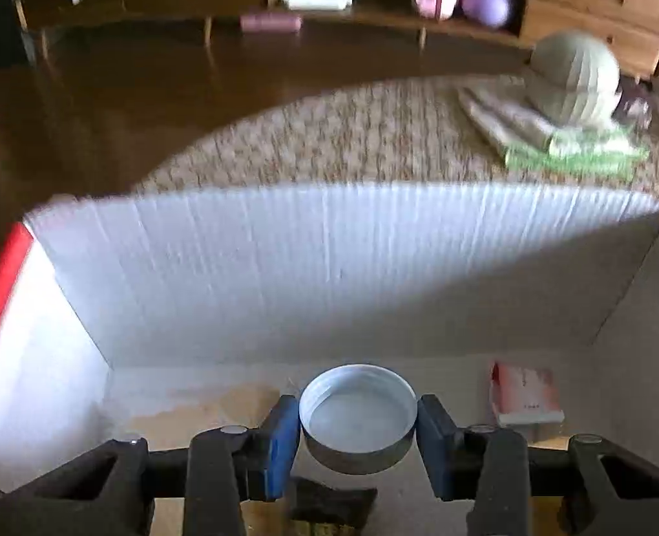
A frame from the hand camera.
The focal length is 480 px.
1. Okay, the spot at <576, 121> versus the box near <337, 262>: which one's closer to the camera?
box near <337, 262>
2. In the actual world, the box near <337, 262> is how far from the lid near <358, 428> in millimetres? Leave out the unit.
77
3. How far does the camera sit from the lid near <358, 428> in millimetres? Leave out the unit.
136
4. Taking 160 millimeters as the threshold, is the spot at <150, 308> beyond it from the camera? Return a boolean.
true
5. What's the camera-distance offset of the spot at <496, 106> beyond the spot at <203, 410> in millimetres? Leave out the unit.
216
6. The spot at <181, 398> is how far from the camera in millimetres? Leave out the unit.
234
